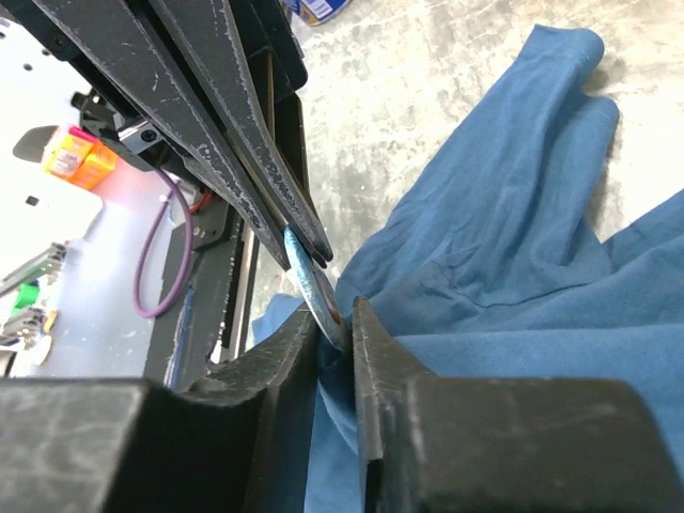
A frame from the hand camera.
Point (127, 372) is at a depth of eighteen inches.
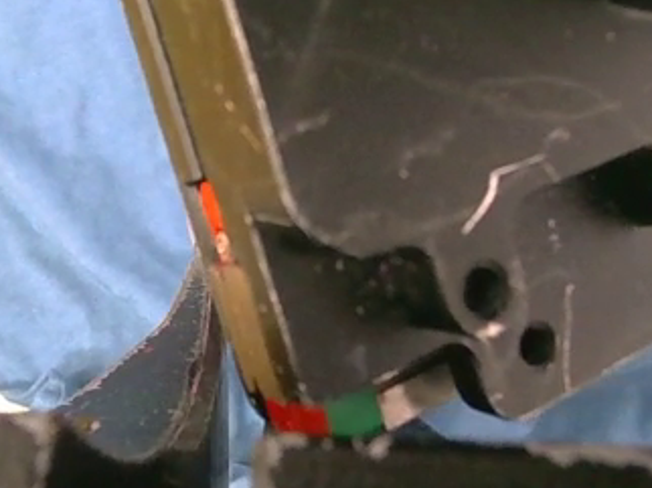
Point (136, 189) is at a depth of twelve inches.
